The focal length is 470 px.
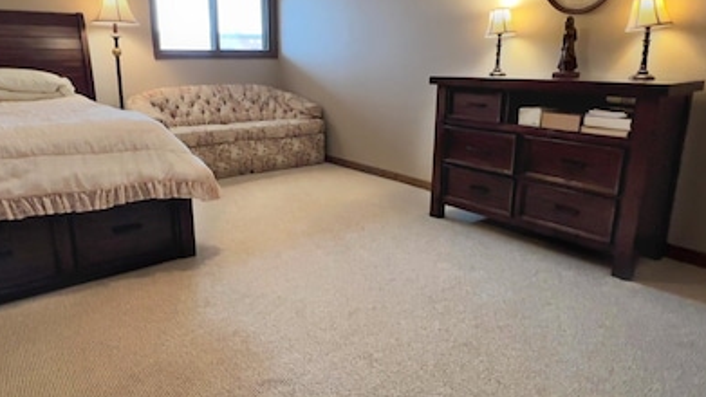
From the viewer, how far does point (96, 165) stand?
78.7 inches

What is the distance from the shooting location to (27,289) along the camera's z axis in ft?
6.35

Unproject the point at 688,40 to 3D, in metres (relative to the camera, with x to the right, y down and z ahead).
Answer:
(1.62, -0.78, 2.35)

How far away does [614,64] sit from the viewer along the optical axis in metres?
2.61

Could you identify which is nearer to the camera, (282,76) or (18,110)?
(18,110)

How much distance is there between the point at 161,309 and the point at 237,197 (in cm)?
163

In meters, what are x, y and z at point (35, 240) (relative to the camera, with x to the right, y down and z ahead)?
(-1.37, 0.18, 1.92)

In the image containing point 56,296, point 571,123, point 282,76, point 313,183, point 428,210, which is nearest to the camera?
point 56,296

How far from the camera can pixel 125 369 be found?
1514mm

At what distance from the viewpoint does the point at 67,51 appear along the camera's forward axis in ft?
12.2

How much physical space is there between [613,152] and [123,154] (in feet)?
7.48

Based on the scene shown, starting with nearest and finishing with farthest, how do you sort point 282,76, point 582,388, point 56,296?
point 582,388 → point 56,296 → point 282,76

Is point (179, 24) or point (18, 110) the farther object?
point (179, 24)

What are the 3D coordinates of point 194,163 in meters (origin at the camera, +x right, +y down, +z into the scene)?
(-0.79, -0.18, 2.24)

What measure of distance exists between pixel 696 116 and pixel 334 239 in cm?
191

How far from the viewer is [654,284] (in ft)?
7.42

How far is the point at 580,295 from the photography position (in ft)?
6.98

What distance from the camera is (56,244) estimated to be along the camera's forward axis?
6.47 ft

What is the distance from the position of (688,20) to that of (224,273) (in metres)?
2.55

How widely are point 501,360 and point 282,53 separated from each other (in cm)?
414

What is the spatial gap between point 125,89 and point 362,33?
2230 mm

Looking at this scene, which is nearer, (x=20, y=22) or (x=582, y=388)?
(x=582, y=388)

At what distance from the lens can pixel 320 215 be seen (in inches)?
120
